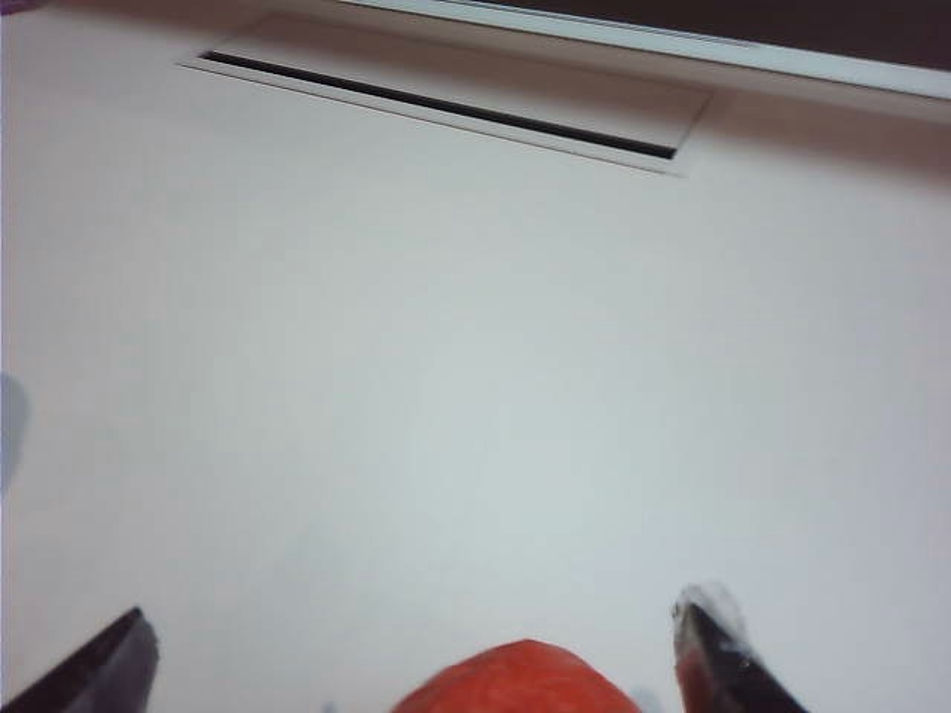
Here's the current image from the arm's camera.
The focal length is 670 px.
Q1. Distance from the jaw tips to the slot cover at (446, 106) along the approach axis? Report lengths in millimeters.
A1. 438 mm

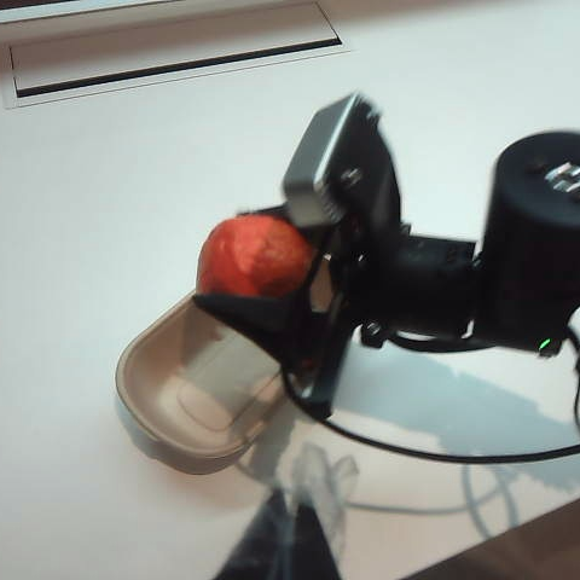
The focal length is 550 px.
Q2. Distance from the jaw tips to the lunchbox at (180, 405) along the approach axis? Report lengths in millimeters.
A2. 258 mm

